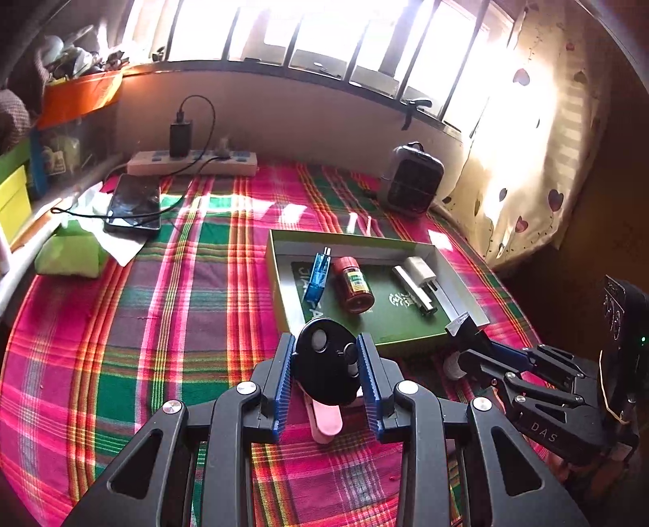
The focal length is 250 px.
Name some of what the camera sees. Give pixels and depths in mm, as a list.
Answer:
- round black key fob (327,367): 111 mm
- plaid cloth (170,324): 184 mm

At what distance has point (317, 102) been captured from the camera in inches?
18.09

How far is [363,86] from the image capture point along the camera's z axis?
449mm

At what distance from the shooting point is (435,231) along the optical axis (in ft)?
1.599

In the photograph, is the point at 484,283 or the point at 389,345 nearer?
the point at 389,345

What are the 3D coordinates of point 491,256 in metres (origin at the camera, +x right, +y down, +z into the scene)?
(0.455, -0.053, 0.569)

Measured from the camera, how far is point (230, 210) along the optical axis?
323 mm

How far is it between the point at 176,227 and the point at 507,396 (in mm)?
367

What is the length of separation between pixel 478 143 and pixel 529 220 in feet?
0.869

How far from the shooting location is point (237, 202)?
1.120 ft

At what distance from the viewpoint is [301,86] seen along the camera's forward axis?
42.8 centimetres

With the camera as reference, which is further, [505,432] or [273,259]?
[273,259]

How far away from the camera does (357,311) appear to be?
0.812ft

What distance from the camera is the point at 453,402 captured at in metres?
0.071

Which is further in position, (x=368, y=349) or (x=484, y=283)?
(x=484, y=283)

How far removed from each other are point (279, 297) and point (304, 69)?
1.735 ft

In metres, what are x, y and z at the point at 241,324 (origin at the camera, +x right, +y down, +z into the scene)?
(-0.072, 0.042, 0.208)

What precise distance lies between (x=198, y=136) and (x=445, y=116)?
2.094 ft
